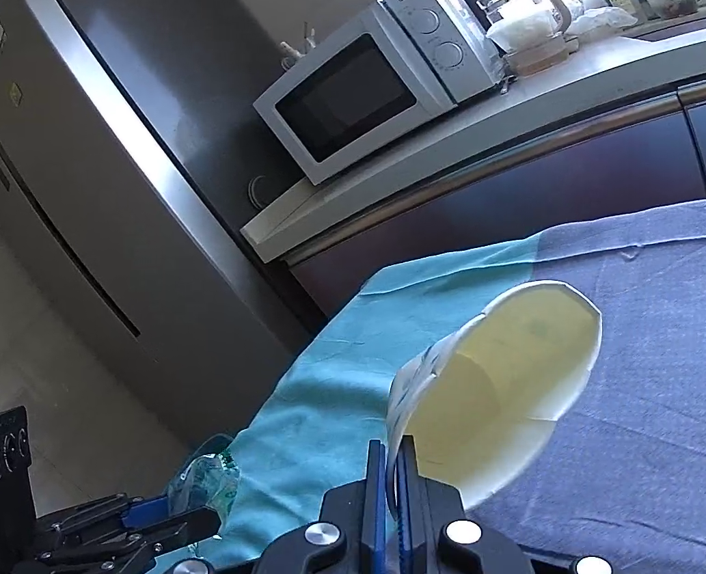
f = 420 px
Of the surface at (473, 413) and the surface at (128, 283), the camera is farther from the surface at (128, 283).
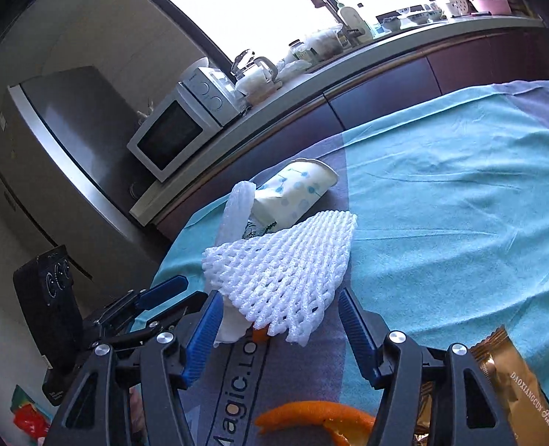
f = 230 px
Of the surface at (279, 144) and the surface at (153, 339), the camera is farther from the surface at (279, 144).
